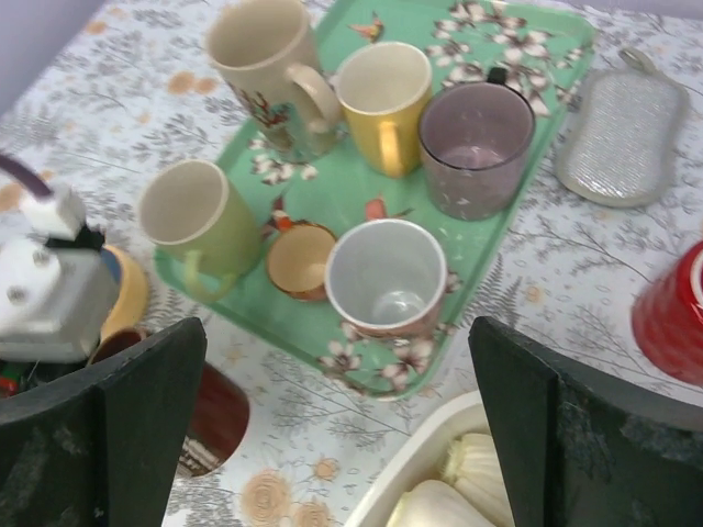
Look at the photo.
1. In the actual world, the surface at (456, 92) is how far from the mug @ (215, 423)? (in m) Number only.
0.316
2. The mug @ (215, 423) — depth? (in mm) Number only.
272
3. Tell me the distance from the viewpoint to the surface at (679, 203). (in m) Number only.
0.410
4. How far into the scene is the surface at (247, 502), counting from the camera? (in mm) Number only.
376
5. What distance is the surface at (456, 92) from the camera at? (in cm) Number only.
40.1
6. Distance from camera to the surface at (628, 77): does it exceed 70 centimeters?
no
